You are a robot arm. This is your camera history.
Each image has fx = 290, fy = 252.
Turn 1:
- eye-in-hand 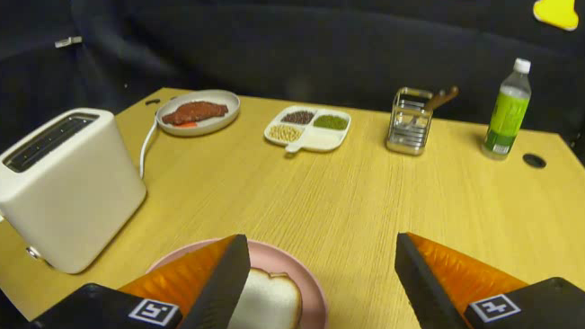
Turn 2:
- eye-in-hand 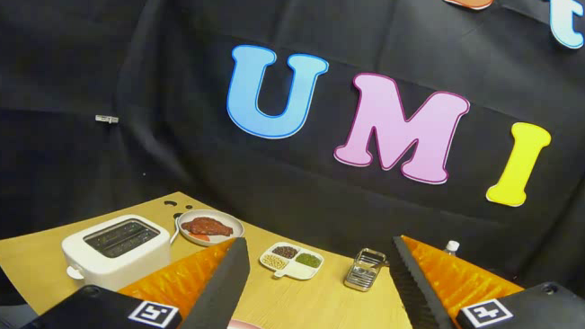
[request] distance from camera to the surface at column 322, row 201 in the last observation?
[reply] Approximately 89.8 cm
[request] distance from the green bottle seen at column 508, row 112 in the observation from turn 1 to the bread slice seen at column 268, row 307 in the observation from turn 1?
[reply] Approximately 48.6 cm
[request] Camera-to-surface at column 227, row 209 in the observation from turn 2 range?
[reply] Approximately 101.6 cm
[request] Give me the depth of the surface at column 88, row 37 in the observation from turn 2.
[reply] Approximately 77.6 cm
